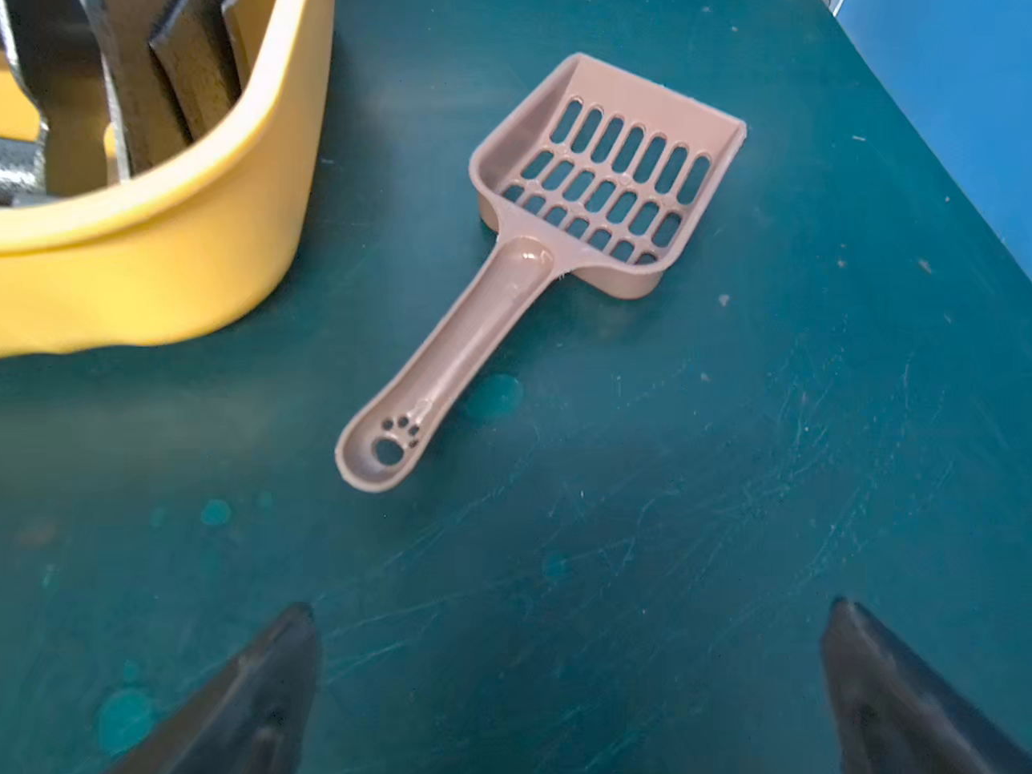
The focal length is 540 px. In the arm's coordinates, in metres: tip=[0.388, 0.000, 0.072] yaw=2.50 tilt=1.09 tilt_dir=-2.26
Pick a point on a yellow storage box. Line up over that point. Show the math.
Yellow storage box: at (139, 262)
Where the gripper would land: (536, 694)
Error right in the picture ≈ -0.109 m
Error up in the picture ≈ 0.081 m
Picture right, in the arm's axes = (cos(yaw), sin(yaw)) = (cos(2.50), sin(2.50)) = (-0.801, 0.598)
Picture up, in the arm's axes = (-sin(yaw), cos(yaw)) = (-0.598, -0.801)
Move = error right * picture right + error up * picture up = -0.109 * (-0.801, 0.598) + 0.081 * (-0.598, -0.801) = (0.039, -0.130) m
Goal = tip + move = (0.388, 0.000) + (0.039, -0.130) = (0.427, -0.130) m
Length of the move = sqrt(0.039^2 + (-0.130)^2) = 0.136 m
Lined up to begin with (within 0.02 m)? 0.136 >= 0.02, so no
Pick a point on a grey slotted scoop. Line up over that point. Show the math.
Grey slotted scoop: at (598, 169)
Where the gripper would land: (536, 694)
Error right in the picture ≈ 0.020 m
Error up in the picture ≈ 0.186 m
Picture right, in the arm's axes = (cos(yaw), sin(yaw)) = (cos(2.50), sin(2.50)) = (-0.801, 0.598)
Picture up, in the arm's axes = (-sin(yaw), cos(yaw)) = (-0.598, -0.801)
Move = error right * picture right + error up * picture up = 0.020 * (-0.801, 0.598) + 0.186 * (-0.598, -0.801) = (-0.127, -0.137) m
Goal = tip + move = (0.388, 0.000) + (-0.127, -0.137) = (0.261, -0.137) m
Length of the move = sqrt((-0.127)^2 + (-0.137)^2) = 0.187 m
Lined up to begin with (within 0.02 m)? 0.187 >= 0.02, so no
